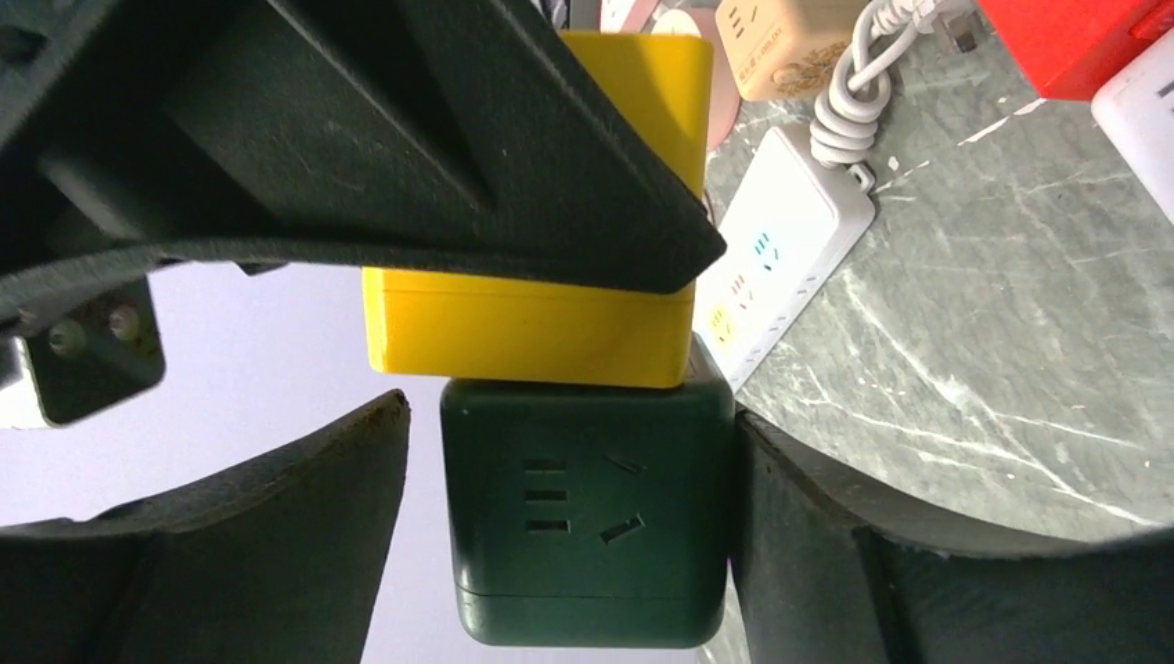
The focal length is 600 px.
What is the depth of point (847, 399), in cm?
37.4
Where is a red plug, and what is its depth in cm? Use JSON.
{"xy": [1073, 40], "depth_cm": 16.8}
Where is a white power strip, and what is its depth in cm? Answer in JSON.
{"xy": [800, 213], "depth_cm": 34.0}
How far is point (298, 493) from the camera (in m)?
0.090
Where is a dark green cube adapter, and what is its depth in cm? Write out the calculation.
Location: (589, 469)
Edge pixels: (450, 515), (730, 492)
Apparent span = sqrt((730 - 450)**2 + (515 - 492)**2) = 281 px
Actual span ~ 5.4 cm
Distance = focal length * actual span / apparent span = 600 * 5.4 / 281 = 11.5 cm
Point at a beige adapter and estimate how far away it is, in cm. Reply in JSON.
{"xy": [784, 35], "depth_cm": 28.8}
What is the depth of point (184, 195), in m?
0.088
